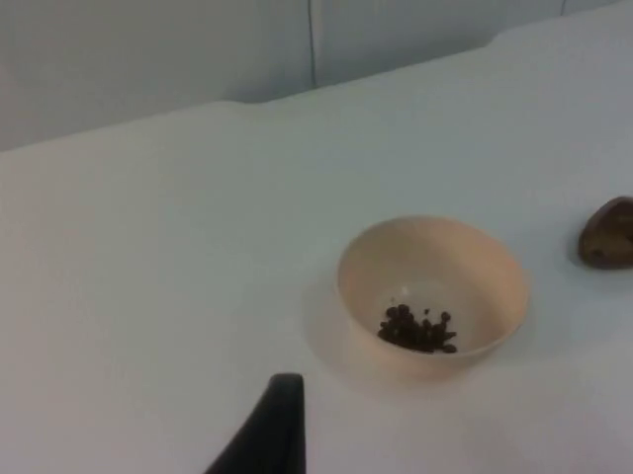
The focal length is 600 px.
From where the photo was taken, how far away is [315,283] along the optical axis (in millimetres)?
557

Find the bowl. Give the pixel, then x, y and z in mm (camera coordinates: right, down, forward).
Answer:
(432, 292), at (101, 41, 547)

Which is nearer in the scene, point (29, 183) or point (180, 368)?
point (180, 368)

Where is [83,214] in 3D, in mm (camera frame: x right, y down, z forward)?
(-245, -34, 632)

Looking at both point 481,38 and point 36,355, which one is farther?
point 481,38

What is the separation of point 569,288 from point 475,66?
39.0 centimetres

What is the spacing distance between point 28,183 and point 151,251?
189mm

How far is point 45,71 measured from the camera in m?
0.665

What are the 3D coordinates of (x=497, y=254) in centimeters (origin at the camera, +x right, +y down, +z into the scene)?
(14.6, 0.5, 50.1)

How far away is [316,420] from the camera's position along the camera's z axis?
462 millimetres

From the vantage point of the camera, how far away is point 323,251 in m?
0.585

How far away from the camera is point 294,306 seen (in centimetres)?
53.9

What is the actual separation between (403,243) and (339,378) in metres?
0.132

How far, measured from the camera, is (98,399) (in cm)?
47.9

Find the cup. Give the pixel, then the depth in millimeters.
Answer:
[605,234], 569 millimeters

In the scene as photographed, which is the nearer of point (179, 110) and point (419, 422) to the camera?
point (419, 422)

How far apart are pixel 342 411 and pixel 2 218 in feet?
1.349

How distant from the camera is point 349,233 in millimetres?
602

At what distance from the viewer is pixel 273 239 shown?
1.965 feet
